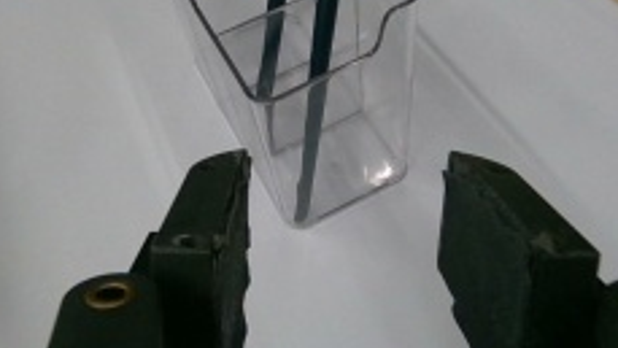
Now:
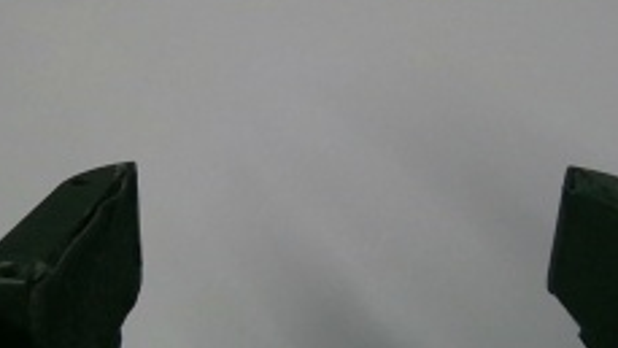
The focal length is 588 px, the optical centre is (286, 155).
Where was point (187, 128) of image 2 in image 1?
out of view
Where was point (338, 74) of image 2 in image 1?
out of view
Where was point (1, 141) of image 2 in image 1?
out of view
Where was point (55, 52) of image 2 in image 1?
out of view
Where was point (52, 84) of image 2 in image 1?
out of view
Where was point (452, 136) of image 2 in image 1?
out of view
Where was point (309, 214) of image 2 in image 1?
out of view
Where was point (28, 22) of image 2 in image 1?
out of view
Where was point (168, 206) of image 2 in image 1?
out of view
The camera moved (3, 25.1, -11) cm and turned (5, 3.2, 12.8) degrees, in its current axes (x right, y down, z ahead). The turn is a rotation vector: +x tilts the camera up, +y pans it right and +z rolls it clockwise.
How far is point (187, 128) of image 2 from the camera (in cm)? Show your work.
Same point in image 1: out of view, so can't triangulate
Depth ≈ 21.6 cm
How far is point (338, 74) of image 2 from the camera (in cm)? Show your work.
Same point in image 1: out of view, so can't triangulate
Depth ≈ 21.5 cm
